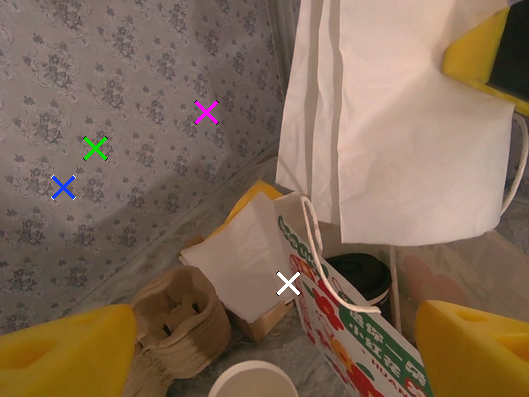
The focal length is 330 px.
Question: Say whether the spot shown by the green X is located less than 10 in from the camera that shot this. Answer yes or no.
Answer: no

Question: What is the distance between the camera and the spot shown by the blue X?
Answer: Estimated at 21.3 in.

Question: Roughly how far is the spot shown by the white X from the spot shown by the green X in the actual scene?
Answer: Around 15.8 in, point to point.

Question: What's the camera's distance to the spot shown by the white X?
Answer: It's 19.4 in away.

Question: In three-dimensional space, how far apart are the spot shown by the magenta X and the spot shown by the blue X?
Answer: My estimate is 12.5 in.

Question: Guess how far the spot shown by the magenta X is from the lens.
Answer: Somewhere near 28.0 in.

